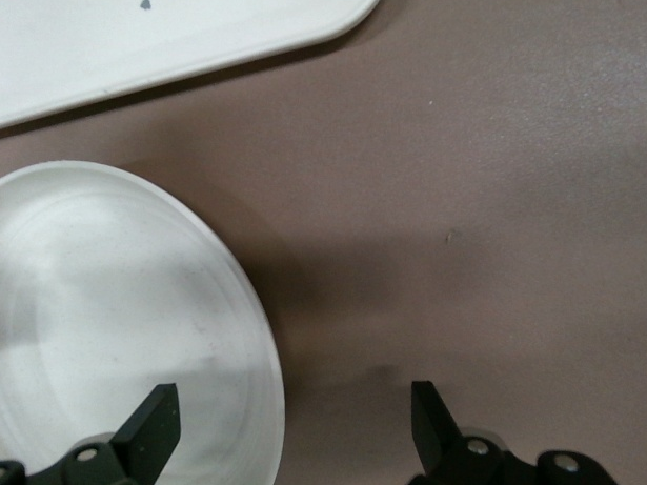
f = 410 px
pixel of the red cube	not in the image
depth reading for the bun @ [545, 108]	no bun in view
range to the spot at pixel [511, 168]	15 centimeters
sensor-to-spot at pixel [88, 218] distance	19 centimeters
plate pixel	[108, 295]
